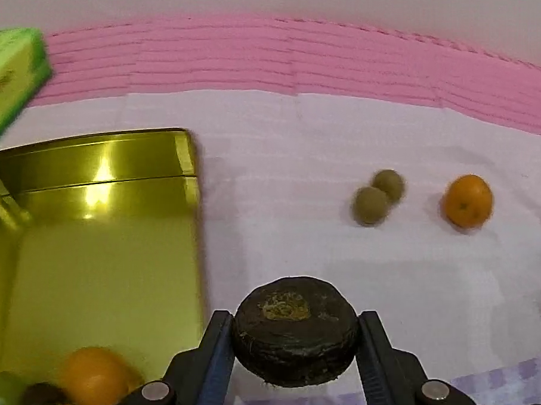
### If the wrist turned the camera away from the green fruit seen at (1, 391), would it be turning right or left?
right

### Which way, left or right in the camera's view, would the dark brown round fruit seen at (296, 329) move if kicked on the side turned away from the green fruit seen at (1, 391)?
left

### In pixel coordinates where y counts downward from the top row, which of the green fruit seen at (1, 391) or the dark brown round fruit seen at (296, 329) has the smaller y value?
the dark brown round fruit

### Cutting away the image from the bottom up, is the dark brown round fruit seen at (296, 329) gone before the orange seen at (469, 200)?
yes

